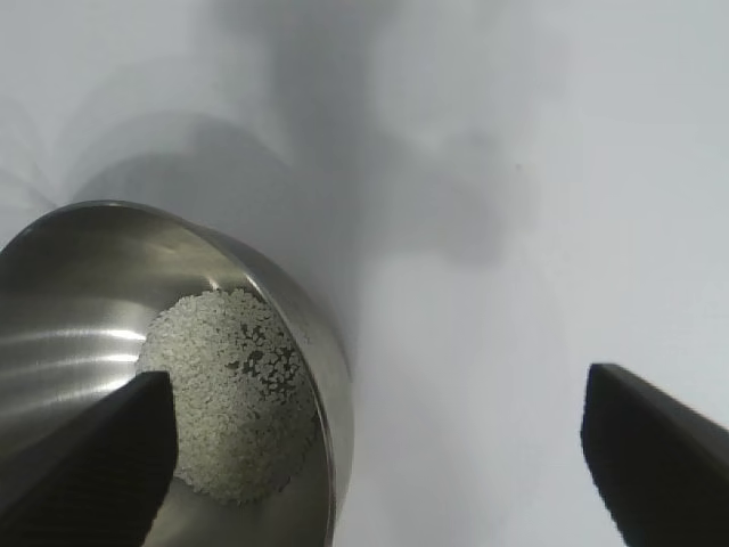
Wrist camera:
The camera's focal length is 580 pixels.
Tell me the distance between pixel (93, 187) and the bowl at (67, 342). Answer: approx. 0.099 metres
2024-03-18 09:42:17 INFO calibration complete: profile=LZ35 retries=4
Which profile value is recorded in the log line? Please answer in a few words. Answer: LZ35
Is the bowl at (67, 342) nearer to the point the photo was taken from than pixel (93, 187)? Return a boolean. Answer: true
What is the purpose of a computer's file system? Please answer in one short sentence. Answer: A file system organises how data is stored and retrieved on a storage device.
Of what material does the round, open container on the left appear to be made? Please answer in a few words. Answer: Shiny metal
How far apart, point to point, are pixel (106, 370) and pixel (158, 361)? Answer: approx. 0.025 metres
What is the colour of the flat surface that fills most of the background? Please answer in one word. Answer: White
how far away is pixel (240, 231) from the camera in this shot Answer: approx. 0.311 metres
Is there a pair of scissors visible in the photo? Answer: No, there is not.
